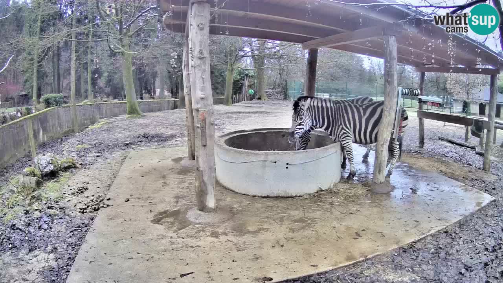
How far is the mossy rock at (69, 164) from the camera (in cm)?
707.8
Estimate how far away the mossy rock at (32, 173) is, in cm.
641.8
